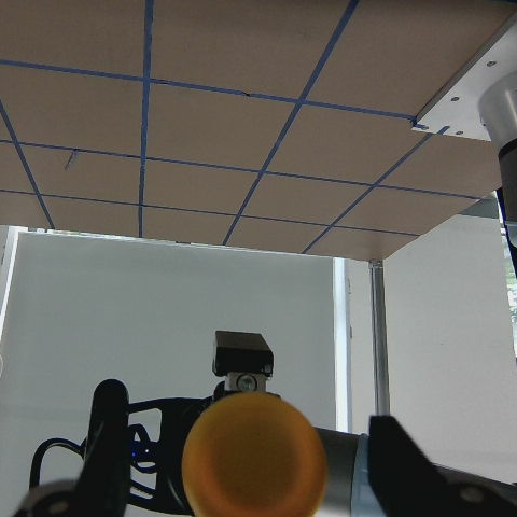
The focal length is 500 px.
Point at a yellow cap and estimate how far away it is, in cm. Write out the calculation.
Location: (254, 460)
Opposite edges: (183, 455), (324, 455)
Size in the image = 324 - 183 = 141 px
Physical size ~ 3.7 cm
Distance = focal length * physical size / size in the image = 500 * 3.7 / 141 = 13.1 cm
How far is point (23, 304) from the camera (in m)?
2.41
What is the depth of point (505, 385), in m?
2.62
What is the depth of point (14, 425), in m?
2.31
